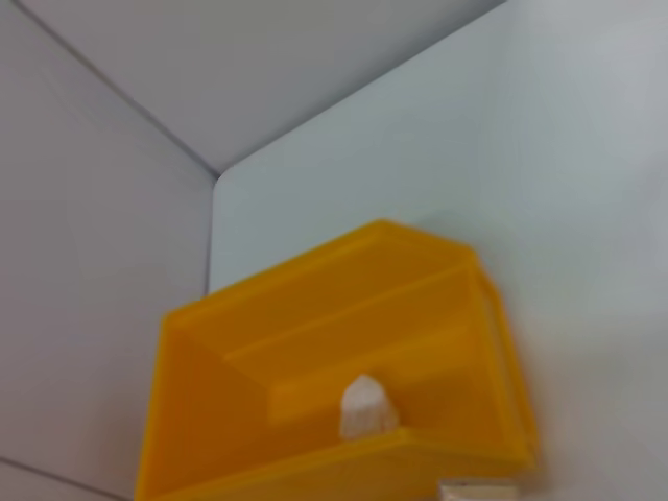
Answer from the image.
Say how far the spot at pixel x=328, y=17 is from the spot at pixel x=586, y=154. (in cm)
29.1 centimetres.

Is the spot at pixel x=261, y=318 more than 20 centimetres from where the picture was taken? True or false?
True.

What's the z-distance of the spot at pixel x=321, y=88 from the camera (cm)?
68.0 centimetres.

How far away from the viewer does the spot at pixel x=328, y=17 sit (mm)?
621 millimetres.

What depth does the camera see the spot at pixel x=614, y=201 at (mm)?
431 millimetres.

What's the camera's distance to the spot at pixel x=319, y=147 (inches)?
25.7 inches.

